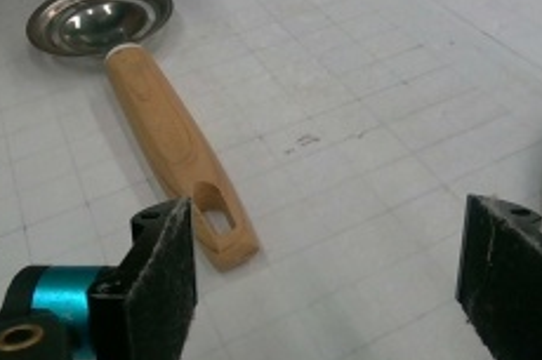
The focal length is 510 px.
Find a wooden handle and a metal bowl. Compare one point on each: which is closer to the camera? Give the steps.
Wooden handle: pixel (180, 154), depth ≈ 18.4 cm
Metal bowl: pixel (107, 12), depth ≈ 27.7 cm
Compare the depths: 18.4 < 27.7
Closer: wooden handle
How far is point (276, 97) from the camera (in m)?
0.227
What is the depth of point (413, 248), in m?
0.170
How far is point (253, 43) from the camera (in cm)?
25.6
